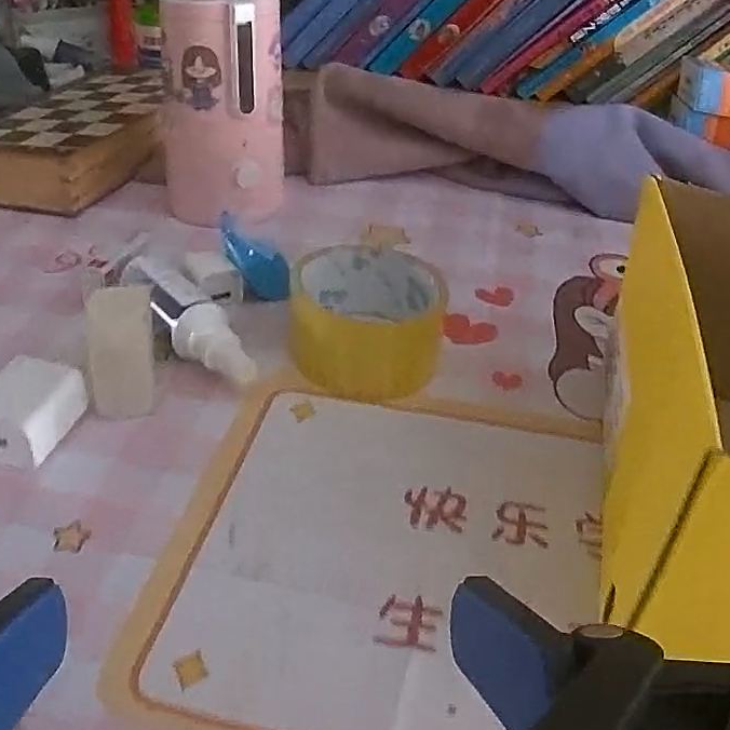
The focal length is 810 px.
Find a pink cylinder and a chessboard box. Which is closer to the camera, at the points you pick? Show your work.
Pink cylinder: at (222, 104), depth ≈ 51.0 cm
Chessboard box: at (36, 145), depth ≈ 58.4 cm
Comparison: 51.0 < 58.4
Closer: pink cylinder
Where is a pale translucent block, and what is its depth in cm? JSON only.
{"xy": [120, 351], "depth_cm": 37.4}
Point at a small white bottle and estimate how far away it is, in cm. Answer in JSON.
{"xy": [199, 328], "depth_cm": 41.1}
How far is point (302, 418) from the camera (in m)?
0.39
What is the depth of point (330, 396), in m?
0.40
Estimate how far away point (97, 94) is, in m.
0.70
